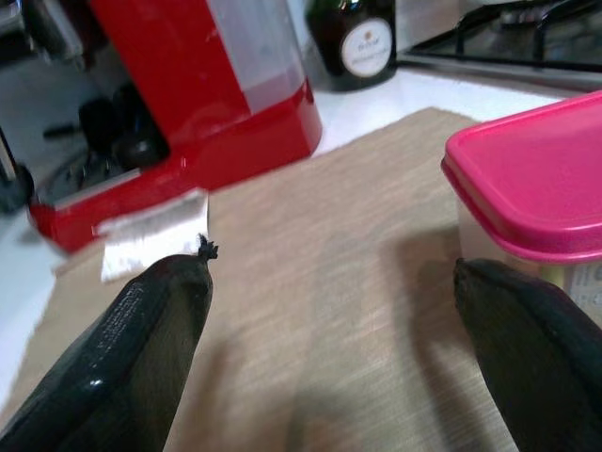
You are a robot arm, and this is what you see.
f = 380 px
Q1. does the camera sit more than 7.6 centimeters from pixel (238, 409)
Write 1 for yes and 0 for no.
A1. 1

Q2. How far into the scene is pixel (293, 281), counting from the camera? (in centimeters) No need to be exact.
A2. 20 centimeters

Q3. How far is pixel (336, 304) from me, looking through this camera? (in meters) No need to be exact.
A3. 0.18 meters

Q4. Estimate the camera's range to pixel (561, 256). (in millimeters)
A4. 87 millimeters

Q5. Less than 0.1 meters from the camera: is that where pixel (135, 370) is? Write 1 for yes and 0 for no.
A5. 1

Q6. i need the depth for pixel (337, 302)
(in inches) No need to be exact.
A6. 7 inches

